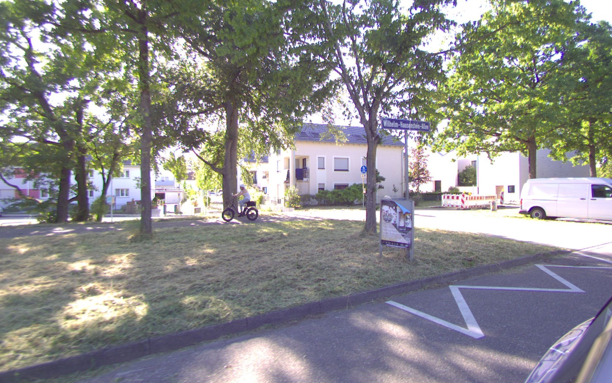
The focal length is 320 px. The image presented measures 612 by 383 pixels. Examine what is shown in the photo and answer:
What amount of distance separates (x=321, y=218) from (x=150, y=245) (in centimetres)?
899

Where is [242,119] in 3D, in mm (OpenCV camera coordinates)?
(-4291, -4650, 21578)

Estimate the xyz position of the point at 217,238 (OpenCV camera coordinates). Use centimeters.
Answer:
(-234, 119, 851)

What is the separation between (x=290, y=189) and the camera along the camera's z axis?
32.4 metres

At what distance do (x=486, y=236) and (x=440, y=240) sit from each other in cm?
210

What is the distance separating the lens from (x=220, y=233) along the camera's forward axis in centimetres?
940

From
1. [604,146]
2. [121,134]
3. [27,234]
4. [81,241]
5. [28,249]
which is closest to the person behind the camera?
[28,249]

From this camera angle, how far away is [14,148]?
1950cm

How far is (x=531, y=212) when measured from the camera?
16848 mm

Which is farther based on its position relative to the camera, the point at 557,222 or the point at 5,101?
the point at 5,101

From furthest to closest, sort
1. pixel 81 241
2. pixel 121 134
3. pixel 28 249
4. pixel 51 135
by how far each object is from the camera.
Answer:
pixel 51 135, pixel 121 134, pixel 81 241, pixel 28 249

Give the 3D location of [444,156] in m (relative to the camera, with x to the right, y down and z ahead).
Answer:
(24.23, -5.89, 56.88)

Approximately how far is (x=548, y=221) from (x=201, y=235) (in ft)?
48.1

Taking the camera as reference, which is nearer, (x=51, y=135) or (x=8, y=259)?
(x=8, y=259)

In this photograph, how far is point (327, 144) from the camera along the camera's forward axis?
119 feet

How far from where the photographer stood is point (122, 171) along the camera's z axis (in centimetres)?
4622

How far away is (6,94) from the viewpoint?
17.6 m

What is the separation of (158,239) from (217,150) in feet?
41.1

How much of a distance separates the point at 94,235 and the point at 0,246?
2.18m

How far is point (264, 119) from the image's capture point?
20.6 meters

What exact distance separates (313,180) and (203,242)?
27961mm

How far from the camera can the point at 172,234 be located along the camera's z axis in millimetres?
9657

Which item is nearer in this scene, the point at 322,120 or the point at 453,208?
the point at 322,120
